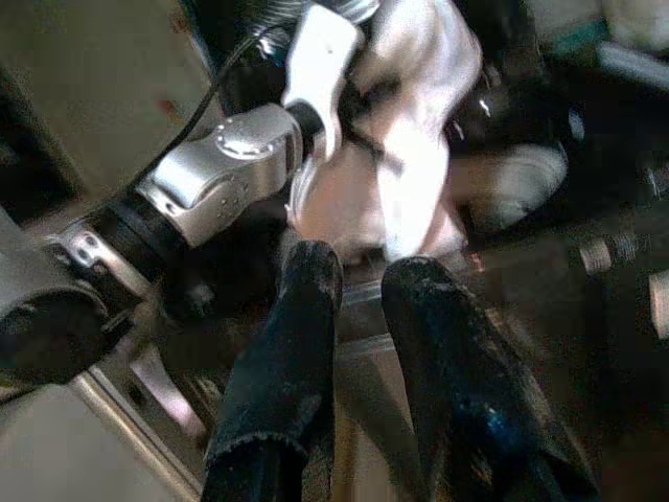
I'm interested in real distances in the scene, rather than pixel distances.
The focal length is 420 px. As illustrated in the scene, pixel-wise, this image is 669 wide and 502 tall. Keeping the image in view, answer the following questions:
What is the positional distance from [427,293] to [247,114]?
26.8cm

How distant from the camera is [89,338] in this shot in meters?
0.25

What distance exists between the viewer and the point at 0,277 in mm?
220

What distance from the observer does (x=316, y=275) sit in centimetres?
8.8

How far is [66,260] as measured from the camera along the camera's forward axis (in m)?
0.25

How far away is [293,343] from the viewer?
0.07m

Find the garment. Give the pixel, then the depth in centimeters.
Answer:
[419,136], 39.3 centimeters

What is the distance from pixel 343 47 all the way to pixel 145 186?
0.17 m

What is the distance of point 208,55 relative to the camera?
62.2 cm

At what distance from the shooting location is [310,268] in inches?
3.57

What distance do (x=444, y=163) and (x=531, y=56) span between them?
0.964 feet

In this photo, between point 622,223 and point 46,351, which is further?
point 622,223

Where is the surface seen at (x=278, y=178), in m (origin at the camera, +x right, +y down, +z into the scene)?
(-0.042, -0.050, 0.315)

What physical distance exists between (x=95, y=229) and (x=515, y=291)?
306 millimetres

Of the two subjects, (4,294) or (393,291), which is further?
(4,294)

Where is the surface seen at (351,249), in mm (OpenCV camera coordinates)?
(18, 4, 442)

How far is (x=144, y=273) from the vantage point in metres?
0.26

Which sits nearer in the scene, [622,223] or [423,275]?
[423,275]
